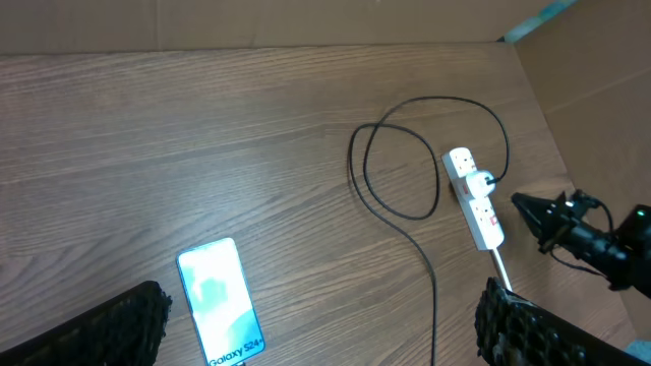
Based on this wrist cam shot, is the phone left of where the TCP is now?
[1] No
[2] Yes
2
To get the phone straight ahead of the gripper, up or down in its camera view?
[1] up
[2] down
2
